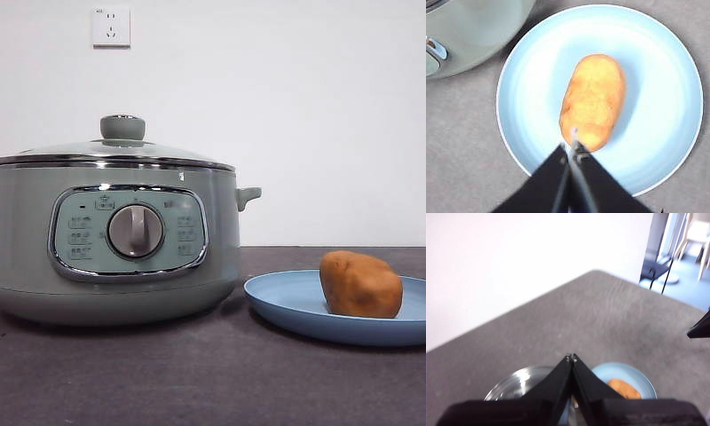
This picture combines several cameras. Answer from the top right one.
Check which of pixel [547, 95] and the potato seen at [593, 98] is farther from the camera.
My answer is pixel [547, 95].
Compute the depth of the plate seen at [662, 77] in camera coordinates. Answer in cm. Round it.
Somewhere near 41 cm.
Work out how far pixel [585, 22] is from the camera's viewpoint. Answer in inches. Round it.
Depth: 17 in.
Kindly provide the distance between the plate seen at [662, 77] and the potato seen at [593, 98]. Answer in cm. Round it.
I'd say 9 cm.
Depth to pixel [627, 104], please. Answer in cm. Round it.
41 cm, roughly.
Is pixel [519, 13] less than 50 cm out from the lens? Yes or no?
Yes
